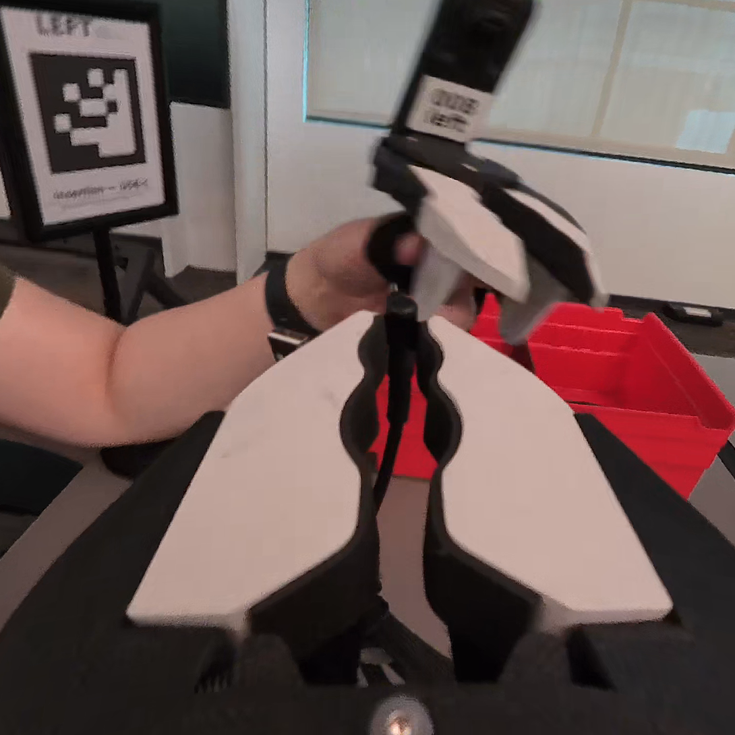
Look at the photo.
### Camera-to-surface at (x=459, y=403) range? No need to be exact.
10 centimetres

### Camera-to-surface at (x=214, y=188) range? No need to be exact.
267 centimetres

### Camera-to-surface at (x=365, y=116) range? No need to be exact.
271 centimetres

